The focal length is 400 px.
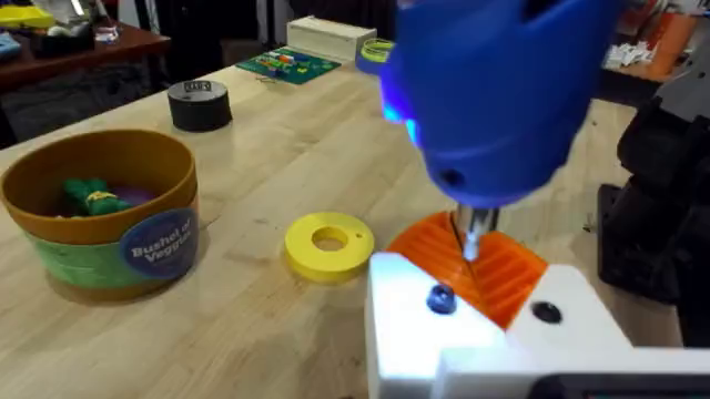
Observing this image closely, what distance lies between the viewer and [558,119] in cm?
8.1

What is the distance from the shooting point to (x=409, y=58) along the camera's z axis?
0.082 m

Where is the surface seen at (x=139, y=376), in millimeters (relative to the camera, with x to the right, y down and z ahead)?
(-152, 123, 288)

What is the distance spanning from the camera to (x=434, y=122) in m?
0.087

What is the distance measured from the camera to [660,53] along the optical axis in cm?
161.5

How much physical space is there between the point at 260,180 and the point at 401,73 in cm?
43.4

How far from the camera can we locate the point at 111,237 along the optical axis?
0.285 metres

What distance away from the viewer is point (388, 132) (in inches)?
25.08

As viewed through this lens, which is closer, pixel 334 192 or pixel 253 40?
pixel 334 192

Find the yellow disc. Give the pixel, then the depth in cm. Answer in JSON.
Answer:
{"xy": [328, 244], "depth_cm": 41.4}

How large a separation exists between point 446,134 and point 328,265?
0.971 ft

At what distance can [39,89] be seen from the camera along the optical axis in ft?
9.038

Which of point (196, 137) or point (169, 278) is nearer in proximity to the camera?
point (169, 278)

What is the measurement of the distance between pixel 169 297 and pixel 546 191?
1.519 ft

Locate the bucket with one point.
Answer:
(105, 211)

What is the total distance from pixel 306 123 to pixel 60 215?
0.367 metres

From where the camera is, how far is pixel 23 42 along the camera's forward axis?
3.700ft

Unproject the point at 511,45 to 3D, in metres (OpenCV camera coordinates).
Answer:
(0.029, -0.028, 0.072)

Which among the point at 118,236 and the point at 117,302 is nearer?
the point at 118,236

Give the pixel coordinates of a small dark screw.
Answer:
[442, 299]
